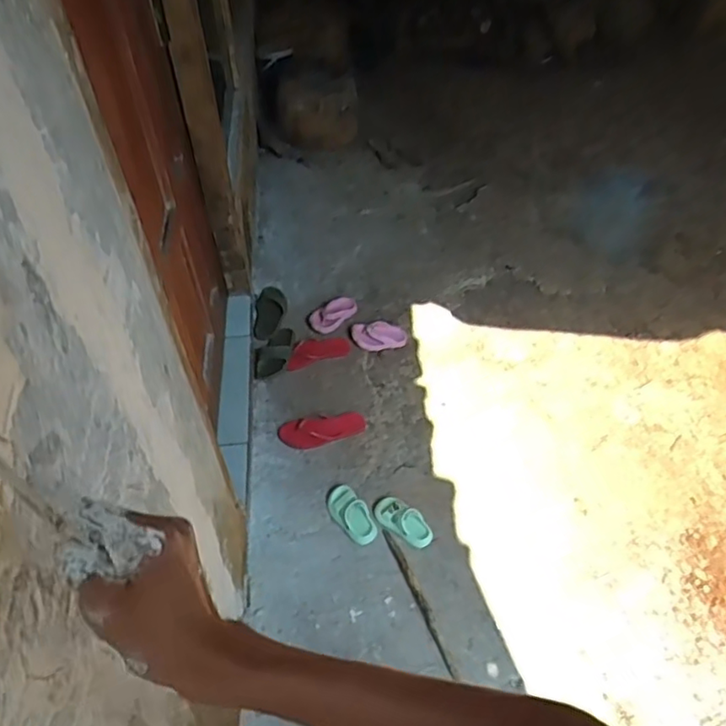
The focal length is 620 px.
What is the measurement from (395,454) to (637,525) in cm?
70.2

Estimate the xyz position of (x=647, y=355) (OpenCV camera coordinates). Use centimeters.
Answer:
(98.7, -2.6, 217.1)

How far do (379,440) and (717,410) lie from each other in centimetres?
110.2

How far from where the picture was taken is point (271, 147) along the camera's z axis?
2773mm

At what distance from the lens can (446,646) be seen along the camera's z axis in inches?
57.77

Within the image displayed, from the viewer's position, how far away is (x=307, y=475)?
1.733 meters

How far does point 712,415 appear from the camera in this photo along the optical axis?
1.981m

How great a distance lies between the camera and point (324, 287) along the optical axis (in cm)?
220.9

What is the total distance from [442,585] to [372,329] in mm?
865

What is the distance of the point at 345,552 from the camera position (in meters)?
1.611

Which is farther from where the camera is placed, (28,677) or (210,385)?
(210,385)

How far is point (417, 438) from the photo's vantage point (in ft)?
6.115

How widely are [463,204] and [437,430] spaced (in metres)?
1.171

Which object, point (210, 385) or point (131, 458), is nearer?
point (131, 458)

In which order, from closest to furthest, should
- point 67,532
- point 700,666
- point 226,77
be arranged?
point 67,532
point 700,666
point 226,77

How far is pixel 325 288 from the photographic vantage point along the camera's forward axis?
2201 millimetres

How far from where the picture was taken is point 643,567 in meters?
1.620

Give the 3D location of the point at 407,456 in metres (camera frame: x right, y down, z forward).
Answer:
(0.129, 0.271, 1.800)

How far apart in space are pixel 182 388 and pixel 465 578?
3.077 feet

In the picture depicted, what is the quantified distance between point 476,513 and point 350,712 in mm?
1370

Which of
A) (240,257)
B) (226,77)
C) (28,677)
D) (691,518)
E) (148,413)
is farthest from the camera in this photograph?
(226,77)

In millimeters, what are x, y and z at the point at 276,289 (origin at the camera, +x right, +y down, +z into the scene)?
(-306, -258, 2197)

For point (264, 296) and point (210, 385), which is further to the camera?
point (264, 296)
